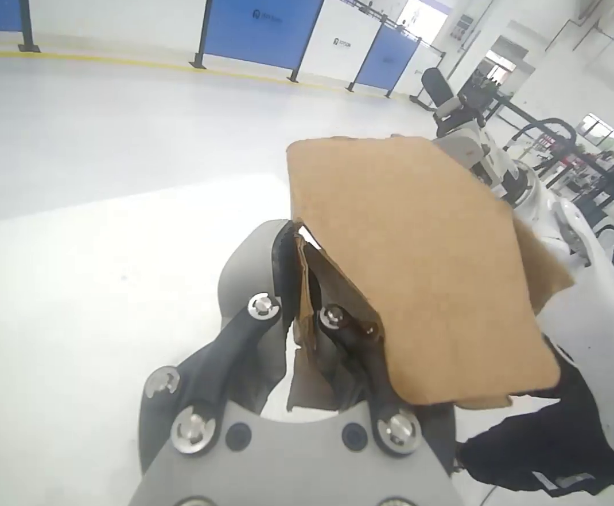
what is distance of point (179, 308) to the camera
about 435 millimetres
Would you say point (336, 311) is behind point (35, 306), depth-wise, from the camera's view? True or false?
false
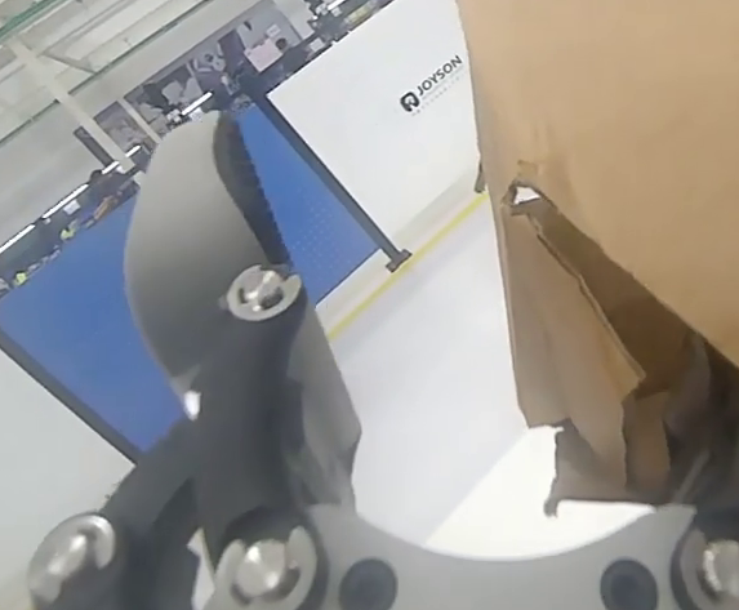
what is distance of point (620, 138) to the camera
about 83 millimetres
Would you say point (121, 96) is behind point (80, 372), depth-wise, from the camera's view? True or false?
true
